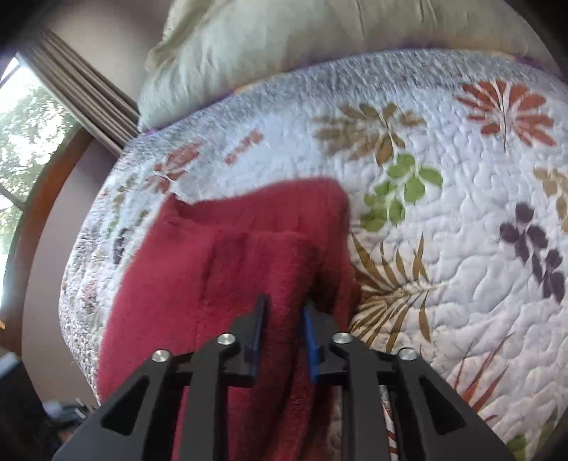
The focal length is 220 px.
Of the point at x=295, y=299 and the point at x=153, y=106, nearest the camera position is the point at x=295, y=299.
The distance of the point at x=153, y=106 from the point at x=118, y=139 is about 658 mm.
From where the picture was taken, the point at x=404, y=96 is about 217 mm away.
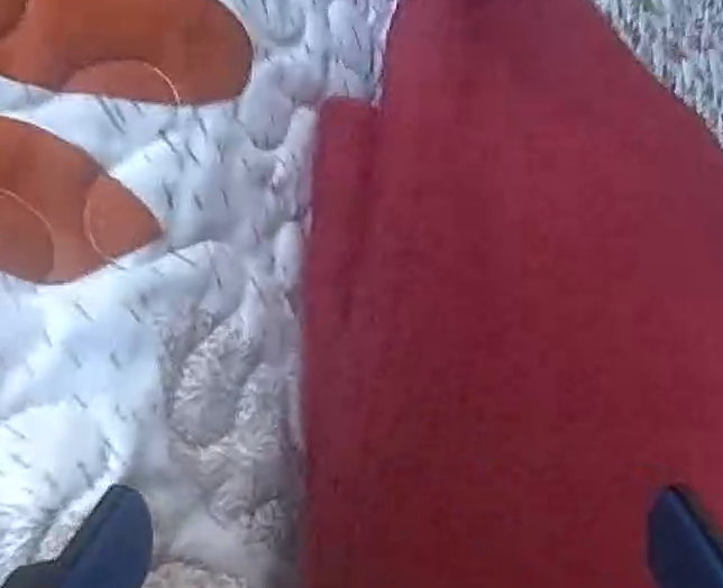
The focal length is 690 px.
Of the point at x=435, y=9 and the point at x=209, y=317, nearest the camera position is the point at x=209, y=317.
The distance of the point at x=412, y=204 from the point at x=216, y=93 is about 54 mm.
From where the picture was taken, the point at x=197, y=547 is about 120 mm away.
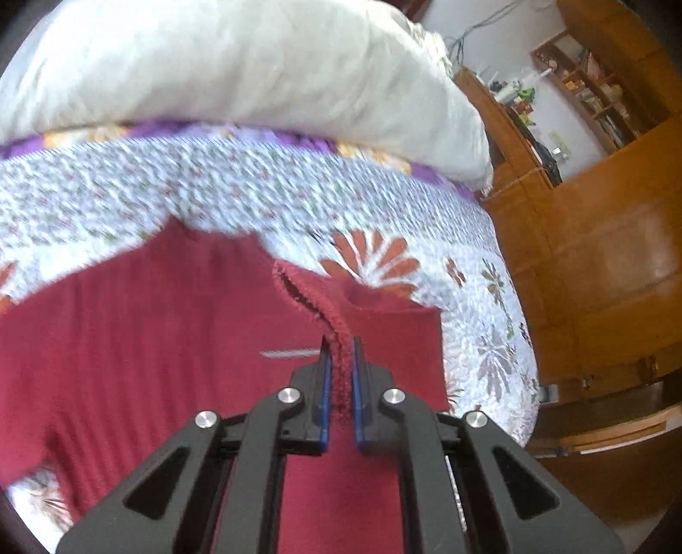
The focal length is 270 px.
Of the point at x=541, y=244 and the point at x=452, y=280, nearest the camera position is the point at x=452, y=280.
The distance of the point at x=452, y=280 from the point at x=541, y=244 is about 1294 mm.
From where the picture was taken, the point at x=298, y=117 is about 387 mm away.
